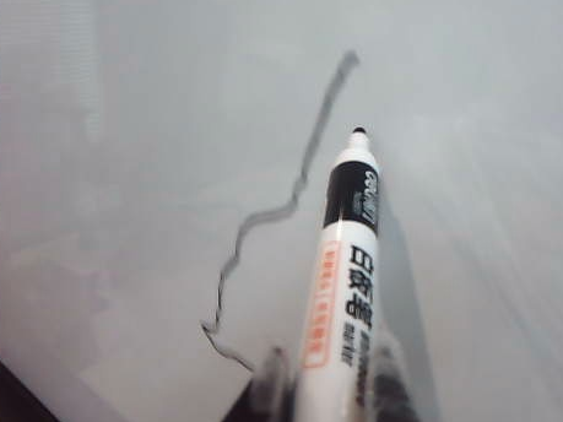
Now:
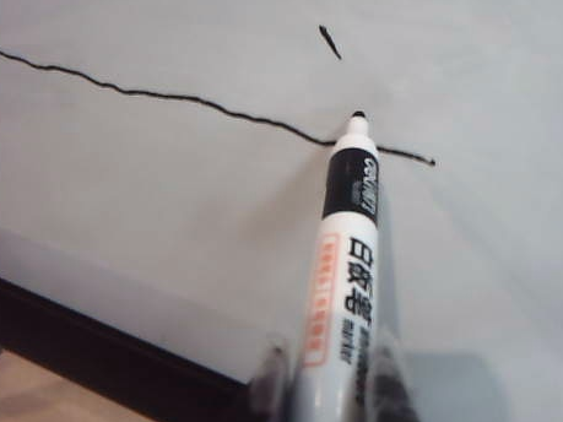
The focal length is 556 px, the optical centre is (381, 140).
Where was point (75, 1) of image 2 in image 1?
hidden
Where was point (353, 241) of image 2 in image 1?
moved
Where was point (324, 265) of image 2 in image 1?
moved
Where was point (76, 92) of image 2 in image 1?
hidden
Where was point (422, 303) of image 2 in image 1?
out of view
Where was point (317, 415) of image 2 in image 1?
moved
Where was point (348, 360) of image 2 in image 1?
moved
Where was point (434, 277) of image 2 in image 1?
out of view
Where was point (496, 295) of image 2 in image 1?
out of view
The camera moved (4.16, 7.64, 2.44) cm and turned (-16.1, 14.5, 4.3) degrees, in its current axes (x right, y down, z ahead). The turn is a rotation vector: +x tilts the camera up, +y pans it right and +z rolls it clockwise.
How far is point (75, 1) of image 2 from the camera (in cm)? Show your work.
In image 1: hidden, so can't triangulate
Depth by eye ≈ 22.0 cm
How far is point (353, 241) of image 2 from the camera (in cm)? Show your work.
In image 1: it moved, so can't triangulate
Depth by eye ≈ 12.1 cm
